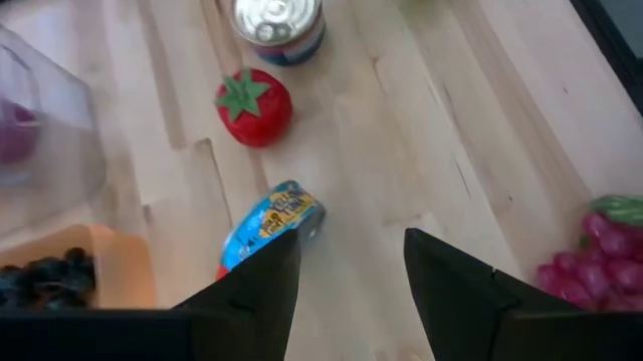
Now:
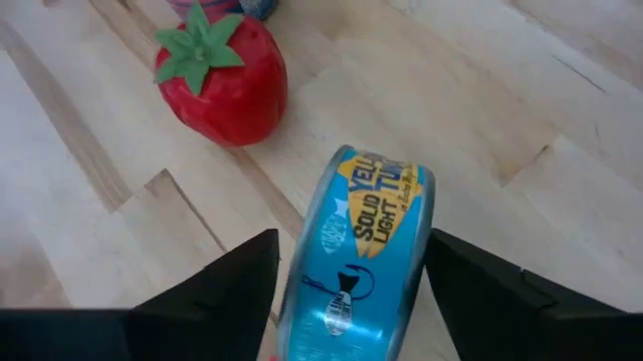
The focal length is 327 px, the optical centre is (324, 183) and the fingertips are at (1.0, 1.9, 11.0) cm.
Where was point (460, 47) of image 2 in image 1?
[407, 135]
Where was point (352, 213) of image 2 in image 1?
[264, 218]
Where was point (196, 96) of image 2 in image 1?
[231, 123]
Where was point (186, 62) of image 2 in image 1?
[233, 99]
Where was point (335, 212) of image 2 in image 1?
[258, 215]
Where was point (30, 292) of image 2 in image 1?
[121, 180]
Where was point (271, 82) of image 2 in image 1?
[274, 125]
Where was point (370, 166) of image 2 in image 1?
[285, 199]
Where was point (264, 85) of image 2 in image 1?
[269, 127]
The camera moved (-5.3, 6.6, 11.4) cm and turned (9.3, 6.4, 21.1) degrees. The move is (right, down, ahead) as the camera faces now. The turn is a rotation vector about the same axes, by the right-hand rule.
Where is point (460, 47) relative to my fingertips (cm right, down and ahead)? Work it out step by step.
In image 1: (407, 135)
Lens distortion: small
Corrected for the turn = (407, 135) rotated by (-9.3, -6.4, -21.1) degrees = (356, 169)
Parallax in y = 169 - 47 = 122 px
Pixels from centre = 169 - 183 = -14 px
Depth = (focal length · move down - pixels from centre · move ahead) / parallax = (327 · 6.6 - (-14) · 11.4) / 122 = (2158.2 - (-159.6)) / 122 = 2317.8 / 122 = 19.0 cm
Right of the camera = (x - centre x) · depth / focal length = (460 - 324) · 19.0 / 327 = 7.9 cm
Down from the camera = (y - centre y) · depth / focal length = (47 - 183) · 19.0 / 327 = -7.9 cm
From the fingertips = (right, down, depth) - fingertips = (7.9, -7.9, 19.0) - (1.0, 1.9, 11.0) = (6.9, -9.8, 8.0) cm
Is that point where the fingertips would close? no
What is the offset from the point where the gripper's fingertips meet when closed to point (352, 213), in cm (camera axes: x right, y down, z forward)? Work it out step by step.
In image 1: (264, 218)
Lens distortion: small
Corrected for the turn = (264, 218) rotated by (-9.3, -6.4, -21.1) degrees = (251, 301)
Parallax in x = 251 - 352 = -101 px
Pixels from centre = 251 - 324 = -73 px
Depth = (focal length · move right - pixels from centre · move ahead) / parallax = (327 · (-5.3) - (-73) · 11.4) / (-101) = (-1733.1 - (-832.2)) / (-101) = -900.9 / (-101) = 8.9 cm
Right of the camera = (x - centre x) · depth / focal length = (352 - 324) · 8.9 / 327 = 0.8 cm
Down from the camera = (y - centre y) · depth / focal length = (213 - 183) · 8.9 / 327 = 0.8 cm
From the fingertips = (right, down, depth) - fingertips = (0.8, 0.8, 8.9) - (1.0, 1.9, 11.0) = (-0.2, -1.1, -2.1) cm
Is that point where the fingertips would close? maybe
